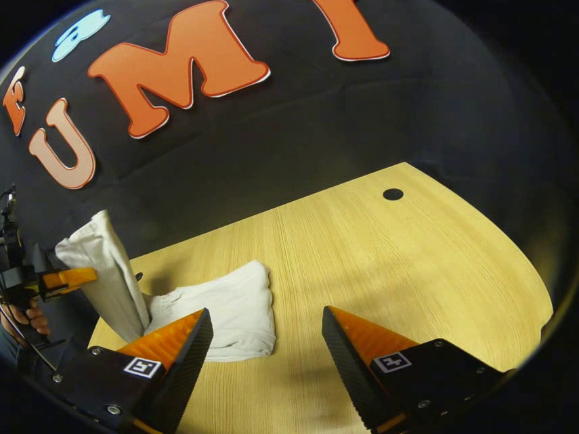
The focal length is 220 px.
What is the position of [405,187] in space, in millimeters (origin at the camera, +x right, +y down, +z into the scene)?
(304, -85, 503)

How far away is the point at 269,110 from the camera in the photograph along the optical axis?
432 millimetres

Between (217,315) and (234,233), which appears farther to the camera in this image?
(234,233)

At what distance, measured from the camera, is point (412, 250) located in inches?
14.14

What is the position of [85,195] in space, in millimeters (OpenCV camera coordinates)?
(-659, -86, 469)

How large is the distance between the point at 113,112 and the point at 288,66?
1.401 feet

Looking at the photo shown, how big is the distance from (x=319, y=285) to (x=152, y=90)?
58.4 centimetres

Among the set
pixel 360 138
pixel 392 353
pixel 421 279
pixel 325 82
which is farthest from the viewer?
pixel 360 138

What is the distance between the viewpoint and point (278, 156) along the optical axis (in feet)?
1.726

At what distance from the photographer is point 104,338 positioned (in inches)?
15.78

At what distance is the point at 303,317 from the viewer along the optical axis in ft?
1.098

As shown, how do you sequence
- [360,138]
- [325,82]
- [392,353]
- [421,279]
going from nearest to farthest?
[392,353] → [421,279] → [325,82] → [360,138]

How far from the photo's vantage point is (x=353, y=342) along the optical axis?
96 mm

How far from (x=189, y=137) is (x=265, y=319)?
18.58 inches

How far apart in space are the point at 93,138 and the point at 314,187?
0.653m

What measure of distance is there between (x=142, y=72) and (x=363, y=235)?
25.03 inches

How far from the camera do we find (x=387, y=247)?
0.390m

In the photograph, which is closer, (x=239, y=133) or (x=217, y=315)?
(x=217, y=315)

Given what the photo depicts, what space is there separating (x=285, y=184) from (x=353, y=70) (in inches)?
15.48

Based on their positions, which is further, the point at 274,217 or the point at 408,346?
the point at 274,217

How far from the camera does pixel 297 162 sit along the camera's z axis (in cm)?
55.0

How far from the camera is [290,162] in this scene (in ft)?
1.786

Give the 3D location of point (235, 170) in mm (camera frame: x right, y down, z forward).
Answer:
(-138, -136, 536)
